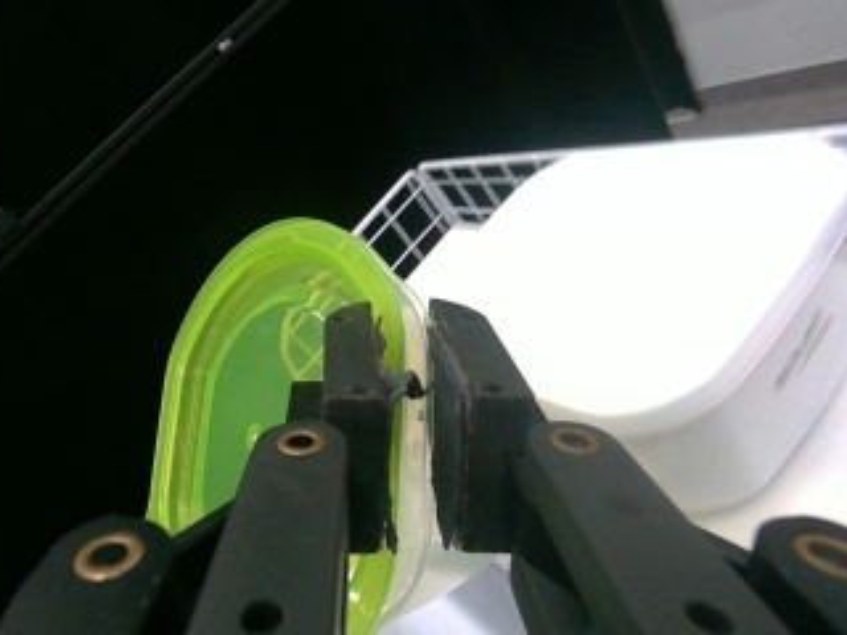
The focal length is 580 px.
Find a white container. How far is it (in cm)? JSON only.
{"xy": [657, 271], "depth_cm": 17.5}
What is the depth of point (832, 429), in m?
0.172
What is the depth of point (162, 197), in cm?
107.5
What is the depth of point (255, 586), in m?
0.052
